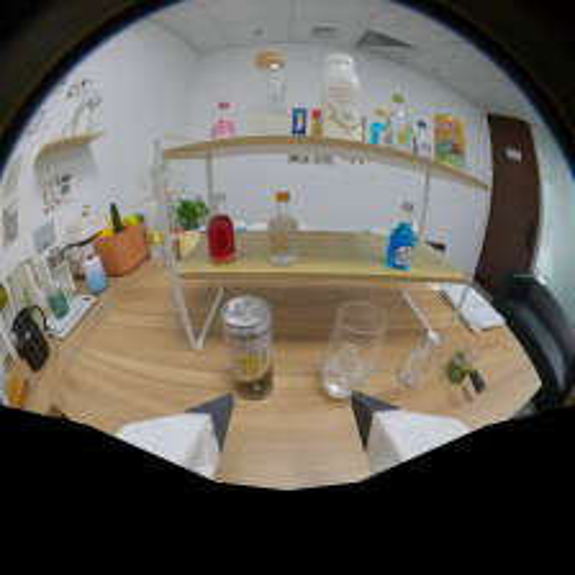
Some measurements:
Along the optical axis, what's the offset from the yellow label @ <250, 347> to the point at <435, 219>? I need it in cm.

175.8 cm

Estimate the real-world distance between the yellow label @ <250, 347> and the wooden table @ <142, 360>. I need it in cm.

25.6 cm

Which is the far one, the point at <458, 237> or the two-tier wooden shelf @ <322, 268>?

the point at <458, 237>

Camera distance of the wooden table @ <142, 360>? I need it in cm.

33.4 cm

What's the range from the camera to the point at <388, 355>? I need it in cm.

36.5 cm

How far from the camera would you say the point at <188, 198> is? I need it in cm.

191.7 cm

